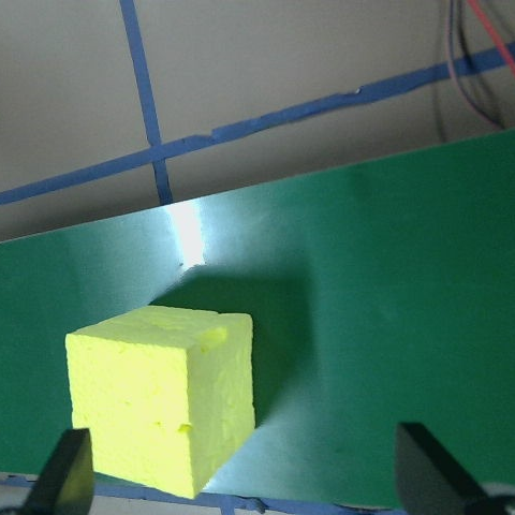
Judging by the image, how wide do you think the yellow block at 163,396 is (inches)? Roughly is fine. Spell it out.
three inches

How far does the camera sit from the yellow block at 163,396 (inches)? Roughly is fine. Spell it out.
eight inches

